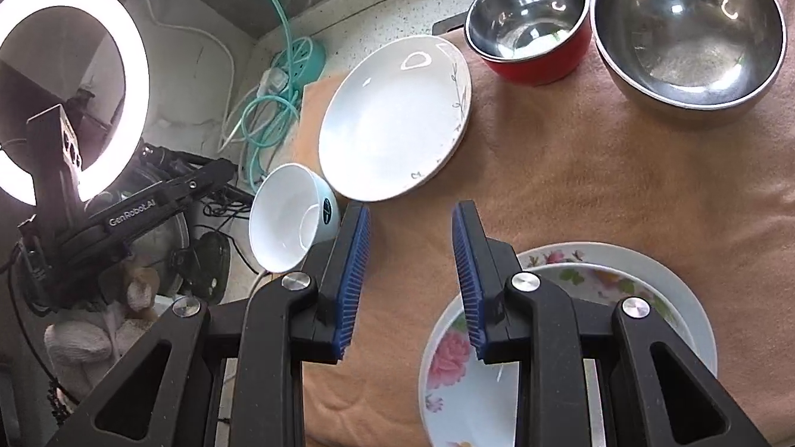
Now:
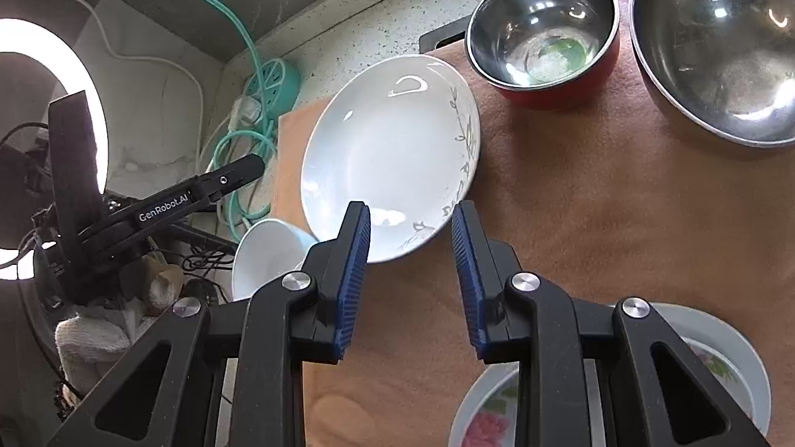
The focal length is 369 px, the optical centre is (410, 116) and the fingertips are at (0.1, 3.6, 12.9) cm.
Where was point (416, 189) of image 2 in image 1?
[415, 146]
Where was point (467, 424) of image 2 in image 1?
[437, 342]
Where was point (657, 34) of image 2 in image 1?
[618, 23]
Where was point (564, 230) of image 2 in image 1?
[534, 182]
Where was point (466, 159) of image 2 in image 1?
[459, 122]
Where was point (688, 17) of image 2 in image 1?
[647, 10]
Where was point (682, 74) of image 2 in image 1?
[637, 55]
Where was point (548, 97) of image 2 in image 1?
[524, 68]
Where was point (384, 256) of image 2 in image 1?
[383, 196]
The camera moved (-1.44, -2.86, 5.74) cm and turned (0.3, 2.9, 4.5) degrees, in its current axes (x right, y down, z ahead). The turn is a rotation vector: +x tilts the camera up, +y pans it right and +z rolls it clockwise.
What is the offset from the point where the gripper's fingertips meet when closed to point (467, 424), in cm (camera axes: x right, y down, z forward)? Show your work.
In image 1: (437, 342)
Lens distortion: too large to triangulate
Depth ≈ 15.8 cm
Right of the camera ≈ 3.4 cm
Down from the camera ≈ 18.0 cm
Offset = (right, down, depth) − fingertips = (3.4, 18.0, 15.8) − (0.1, 3.6, 12.9) = (3.3, 14.4, 2.9) cm
Would the fingertips close on that exact spot? no
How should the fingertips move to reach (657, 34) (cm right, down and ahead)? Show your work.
In image 1: (618, 23)
Lens distortion: too large to triangulate
Depth ≈ 17.6 cm
Right of the camera ≈ 14.4 cm
Down from the camera ≈ -4.8 cm
Offset = (right, down, depth) − fingertips = (14.4, -4.8, 17.6) − (0.1, 3.6, 12.9) = (14.3, -8.4, 4.7) cm
Would the fingertips close on that exact spot? no
